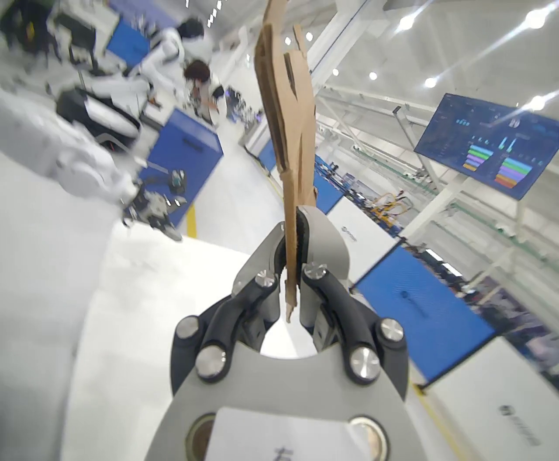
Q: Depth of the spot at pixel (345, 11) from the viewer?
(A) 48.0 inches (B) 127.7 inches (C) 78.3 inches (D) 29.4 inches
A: (B)
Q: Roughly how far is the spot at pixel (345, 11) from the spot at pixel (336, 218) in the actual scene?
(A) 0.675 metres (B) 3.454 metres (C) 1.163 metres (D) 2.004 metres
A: (B)
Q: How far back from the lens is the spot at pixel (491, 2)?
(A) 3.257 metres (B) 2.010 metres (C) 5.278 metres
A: (B)
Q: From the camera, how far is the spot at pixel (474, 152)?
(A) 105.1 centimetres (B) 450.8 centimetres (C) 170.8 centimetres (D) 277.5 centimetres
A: (D)
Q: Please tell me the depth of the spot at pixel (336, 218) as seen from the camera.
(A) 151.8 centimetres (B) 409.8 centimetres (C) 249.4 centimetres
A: (B)
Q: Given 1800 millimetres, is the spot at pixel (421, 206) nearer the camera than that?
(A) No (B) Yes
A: (A)
